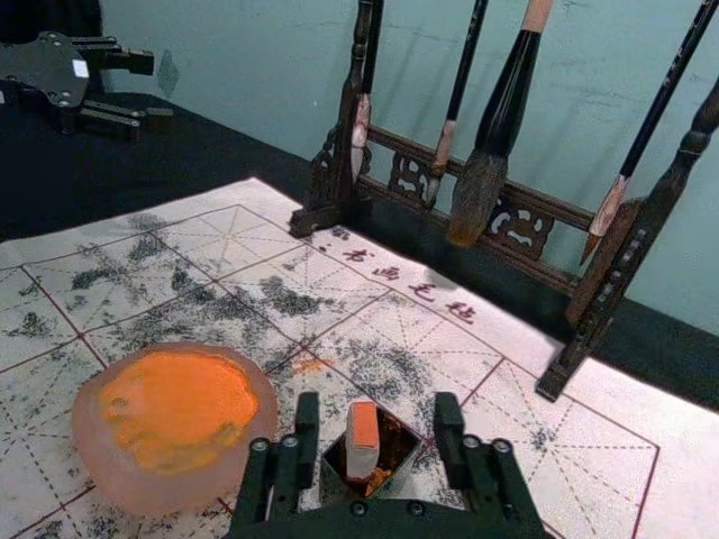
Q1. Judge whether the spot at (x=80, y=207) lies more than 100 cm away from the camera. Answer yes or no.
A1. No.

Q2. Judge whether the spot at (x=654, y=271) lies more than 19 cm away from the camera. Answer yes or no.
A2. Yes.

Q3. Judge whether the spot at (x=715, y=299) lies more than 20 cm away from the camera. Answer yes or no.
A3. Yes.

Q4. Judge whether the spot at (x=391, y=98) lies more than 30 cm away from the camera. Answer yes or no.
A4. Yes.

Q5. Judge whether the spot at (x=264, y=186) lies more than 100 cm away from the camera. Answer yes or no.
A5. No.

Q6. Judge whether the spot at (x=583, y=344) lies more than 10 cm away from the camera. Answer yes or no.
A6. Yes.

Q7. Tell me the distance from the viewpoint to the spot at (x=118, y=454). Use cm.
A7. 19.9

